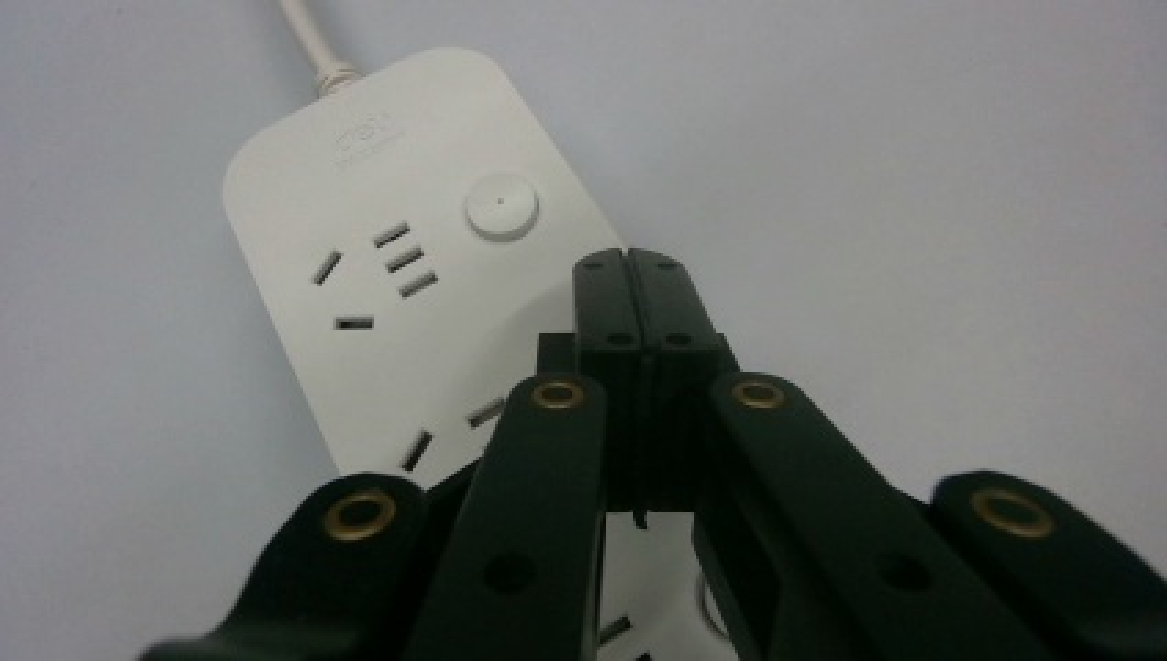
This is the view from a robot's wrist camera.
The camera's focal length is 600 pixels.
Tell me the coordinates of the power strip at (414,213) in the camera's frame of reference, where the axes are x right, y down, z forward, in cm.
(-3.5, -2.5, 12.5)
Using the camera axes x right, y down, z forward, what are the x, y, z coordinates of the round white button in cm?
(-1.7, -2.7, 12.3)
